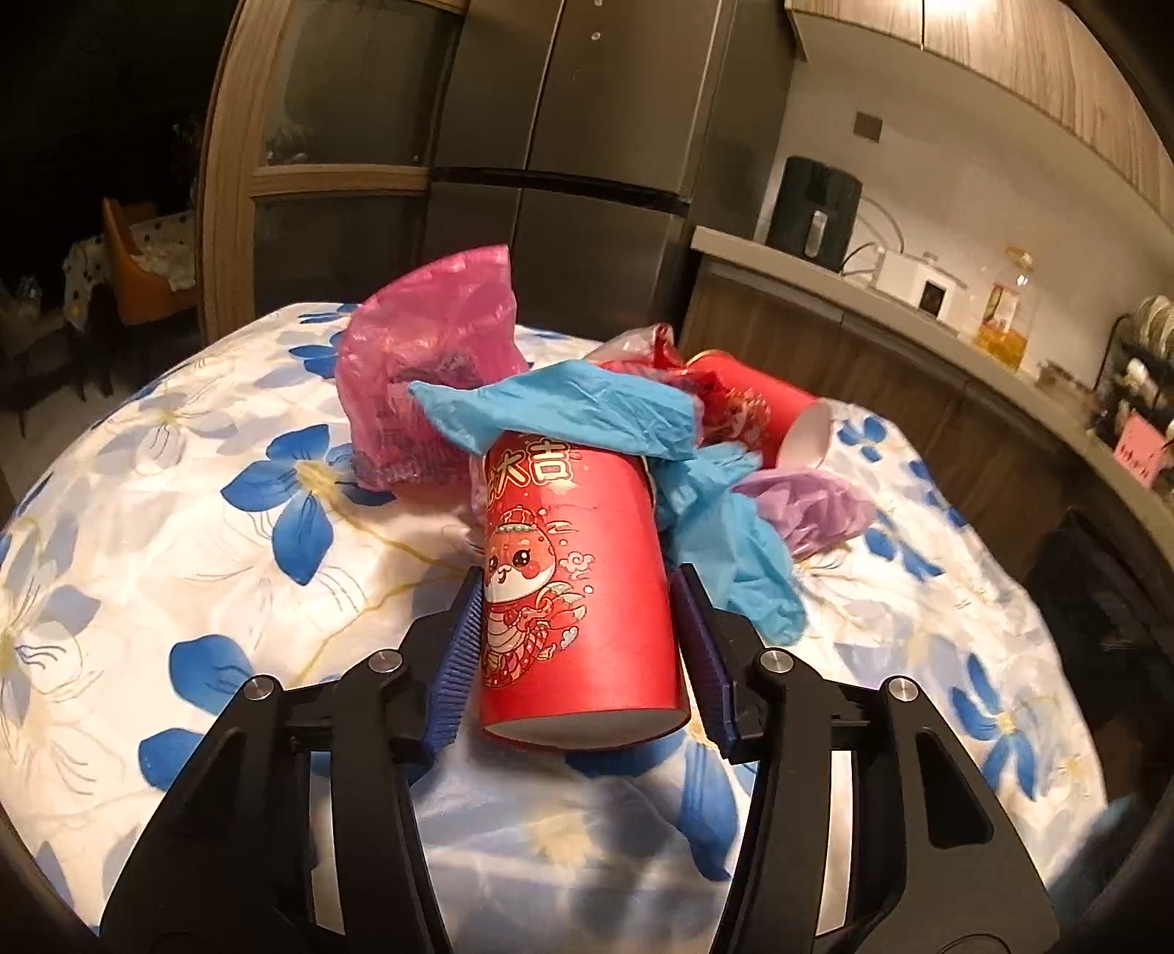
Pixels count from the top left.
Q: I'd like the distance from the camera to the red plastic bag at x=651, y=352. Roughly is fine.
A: about 25 centimetres
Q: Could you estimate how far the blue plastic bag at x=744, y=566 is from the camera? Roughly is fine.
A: about 17 centimetres
